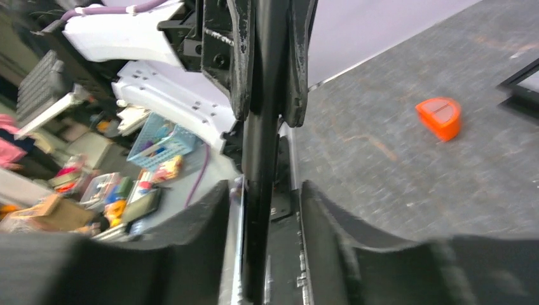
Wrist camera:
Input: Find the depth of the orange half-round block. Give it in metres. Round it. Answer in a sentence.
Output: From where the picture was taken, the orange half-round block is about 0.39 meters away.
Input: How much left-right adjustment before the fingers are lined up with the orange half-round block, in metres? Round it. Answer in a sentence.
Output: The horizontal offset in the image from the tool tip to the orange half-round block is 0.25 meters right.
